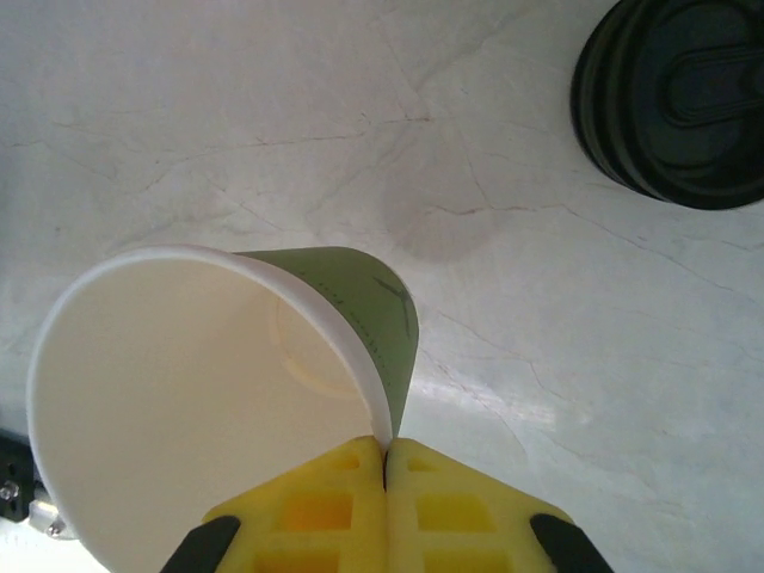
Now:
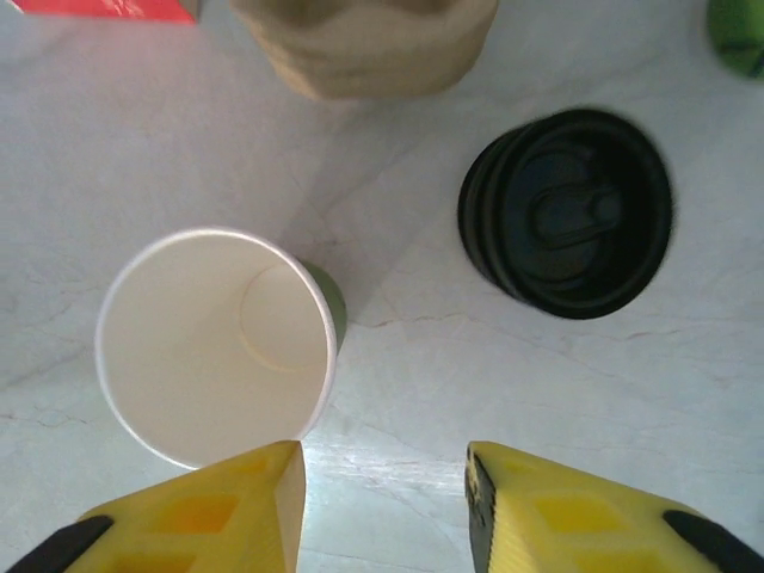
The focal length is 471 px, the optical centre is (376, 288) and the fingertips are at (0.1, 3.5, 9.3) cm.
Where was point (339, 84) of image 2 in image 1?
out of view
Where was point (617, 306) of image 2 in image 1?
[759, 196]
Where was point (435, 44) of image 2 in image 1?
out of view
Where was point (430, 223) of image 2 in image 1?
[535, 98]
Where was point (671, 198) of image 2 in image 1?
out of view
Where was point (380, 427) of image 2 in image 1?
[457, 320]
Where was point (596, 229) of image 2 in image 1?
[750, 104]
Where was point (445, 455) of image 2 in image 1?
[523, 354]
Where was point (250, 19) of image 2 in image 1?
out of view
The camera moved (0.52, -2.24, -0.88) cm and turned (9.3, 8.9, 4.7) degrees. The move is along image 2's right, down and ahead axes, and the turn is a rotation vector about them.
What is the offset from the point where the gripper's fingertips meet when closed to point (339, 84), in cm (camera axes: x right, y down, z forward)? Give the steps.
Same point in image 1: out of view, so can't triangulate
Depth by eye ≈ 20.0 cm
Right of the camera = (x − centre x) × depth / focal length = (339 − 376) × 20.0 / 471 = -1.6 cm
Down from the camera = (y − centre y) × depth / focal length = (84 − 288) × 20.0 / 471 = -8.7 cm
Offset = (right, down, depth) − fingertips = (-1.6, -8.7, 20.0) − (0.1, 3.5, 9.3) = (-1.7, -12.2, 10.7) cm
Would the fingertips close on that exact spot? no
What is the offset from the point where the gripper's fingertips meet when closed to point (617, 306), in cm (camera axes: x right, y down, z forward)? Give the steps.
Same point in image 1: (759, 196)
Lens distortion: small
Corrected for the turn = (759, 196) rotated by (-9.3, -8.9, -4.7) degrees = (639, 254)
Parallax in y = 254 − 306 = -52 px
Pixels from centre = 254 − 288 = -34 px
Depth = (focal length × move down − pixels from centre × move ahead) / parallax = (471 × (-2.24) − (-34) × (-0.88)) / (-52) = (-1055.04 − 29.92) / (-52) = -1084.96 / (-52) = 20.9 cm
Right of the camera ≈ 10.8 cm
Down from the camera ≈ 0.8 cm
Offset = (right, down, depth) − fingertips = (10.8, 0.8, 20.9) − (0.1, 3.5, 9.3) = (10.7, -2.7, 11.6) cm
Would the fingertips close on that exact spot? no
